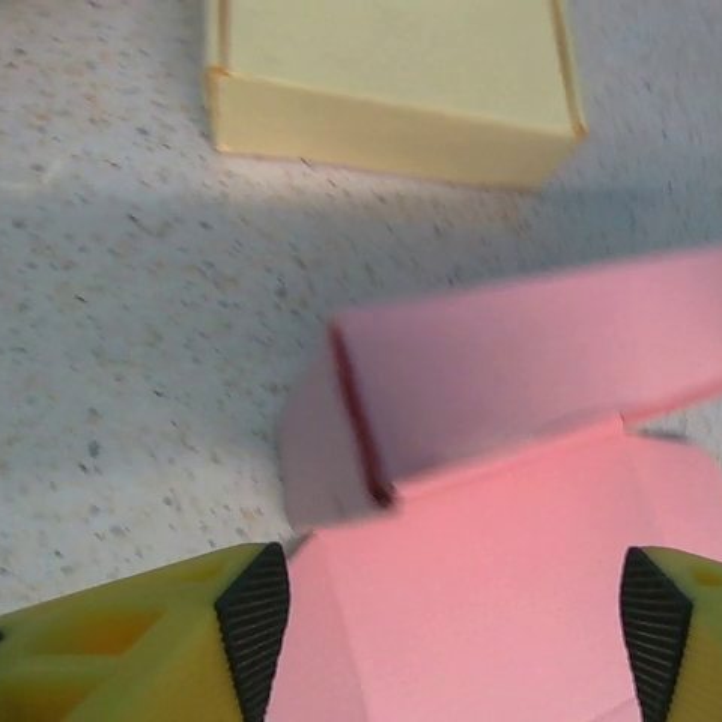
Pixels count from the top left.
Input: Which half of the picture would contain the part of the pink paper box at (500, 519), left or right, after a flip that keeps the left and right edges where they are?
Options: left | right
Output: right
Input: Imagine arms parked at each side of the frame. Which arm, right or left, would need to stretch more to reach the pink paper box at (500, 519)?
Options: left | right
Output: left
